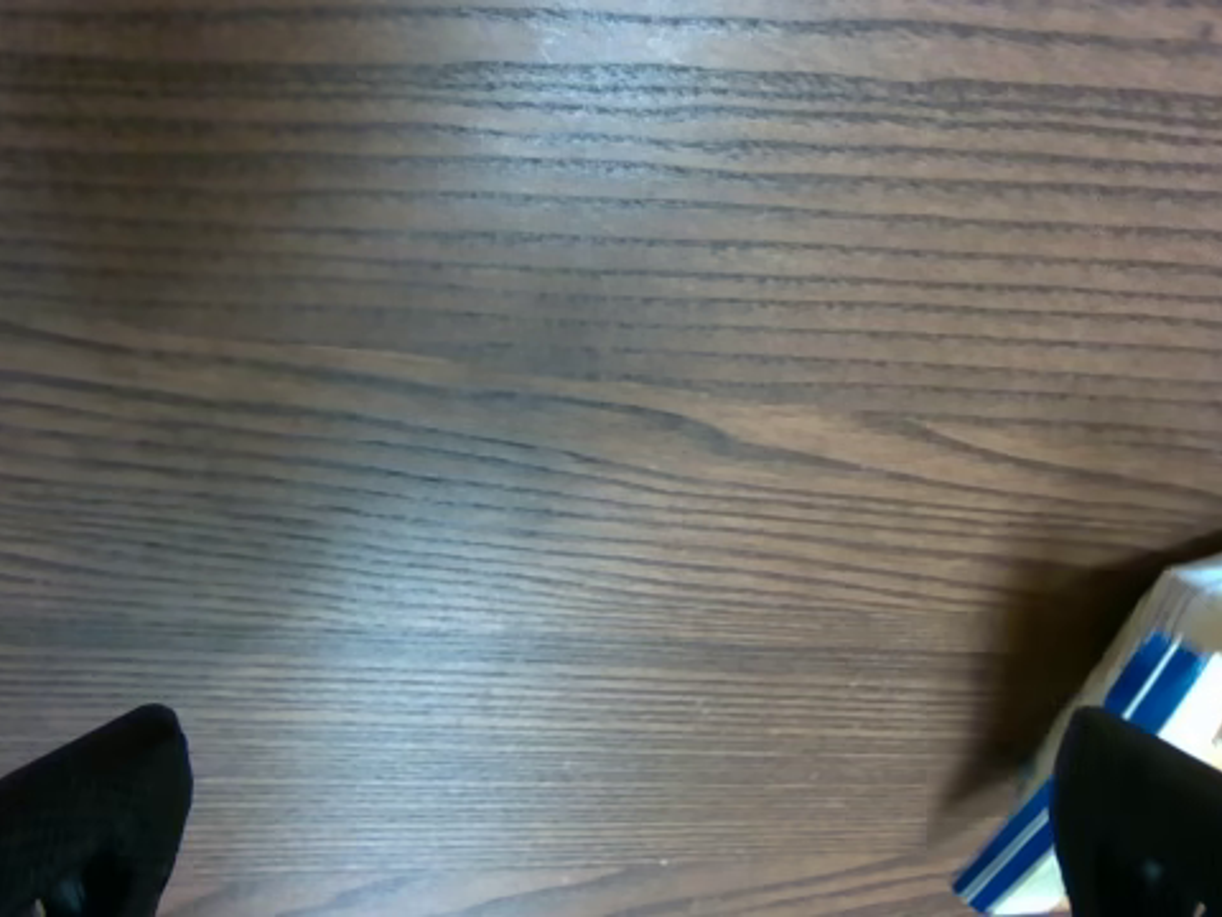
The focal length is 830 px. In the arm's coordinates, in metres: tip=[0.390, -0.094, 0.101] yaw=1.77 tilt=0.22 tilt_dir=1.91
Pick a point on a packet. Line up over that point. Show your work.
Packet: at (1207, 676)
Where the gripper would land: (501, 415)
Error right in the picture ≈ 0.192 m
Error up in the picture ≈ -0.080 m
Picture right, in the arm's axes = (cos(yaw), sin(yaw)) = (cos(1.77), sin(1.77)) = (-0.198, 0.980)
Picture up, in the arm's axes = (-sin(yaw), cos(yaw)) = (-0.980, -0.198)
Move = error right × picture right + error up × picture up = 0.192 × (-0.198, 0.980) + (-0.080) × (-0.980, -0.198) = (0.040, 0.204) m
New position = tip + move = (0.390, -0.094) + (0.040, 0.204) = (0.430, 0.110) m
Distance to move = √(0.040² + 0.204²) = 0.208 m
Already lined up (within 0.02 m)? 0.208 ≥ 0.02, so no
